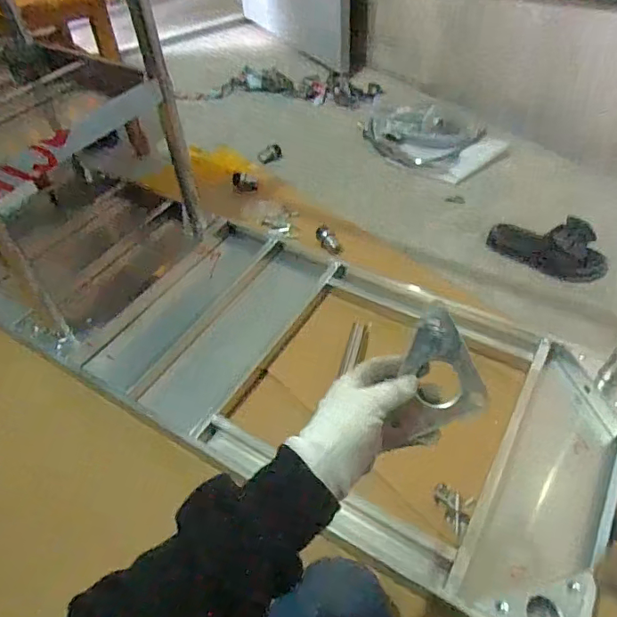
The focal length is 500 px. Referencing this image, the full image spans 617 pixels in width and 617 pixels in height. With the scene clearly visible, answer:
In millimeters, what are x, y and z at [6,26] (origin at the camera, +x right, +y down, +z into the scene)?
(-625, -585, 1052)

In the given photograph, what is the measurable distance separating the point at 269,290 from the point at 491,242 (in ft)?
1.652

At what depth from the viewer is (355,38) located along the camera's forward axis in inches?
66.67

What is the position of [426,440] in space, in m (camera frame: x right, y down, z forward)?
(0.103, 0.115, 0.433)

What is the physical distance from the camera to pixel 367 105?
5.100ft

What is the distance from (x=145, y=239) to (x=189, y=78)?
0.915 metres

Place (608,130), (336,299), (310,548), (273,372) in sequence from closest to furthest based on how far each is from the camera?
(310,548), (273,372), (336,299), (608,130)

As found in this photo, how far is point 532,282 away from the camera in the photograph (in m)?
0.980

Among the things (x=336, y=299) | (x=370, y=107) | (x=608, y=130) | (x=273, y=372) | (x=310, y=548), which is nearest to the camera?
(x=310, y=548)

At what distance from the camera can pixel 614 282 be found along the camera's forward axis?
1254mm

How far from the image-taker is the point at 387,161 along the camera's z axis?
135.9 cm

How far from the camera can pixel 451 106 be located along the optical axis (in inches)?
57.17

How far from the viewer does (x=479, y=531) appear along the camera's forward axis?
66.8 cm

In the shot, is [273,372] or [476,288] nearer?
[273,372]

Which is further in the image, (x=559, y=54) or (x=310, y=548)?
(x=559, y=54)

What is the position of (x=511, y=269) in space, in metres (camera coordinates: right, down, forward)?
(0.417, -0.081, 1.022)

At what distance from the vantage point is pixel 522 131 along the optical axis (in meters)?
1.425

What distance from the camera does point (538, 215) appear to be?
1.220 meters

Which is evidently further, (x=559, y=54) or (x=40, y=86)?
(x=559, y=54)

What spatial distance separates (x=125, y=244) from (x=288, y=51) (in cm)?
115.6

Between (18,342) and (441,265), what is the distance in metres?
0.839

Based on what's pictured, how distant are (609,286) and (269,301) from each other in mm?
887

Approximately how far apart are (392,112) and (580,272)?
74.4cm
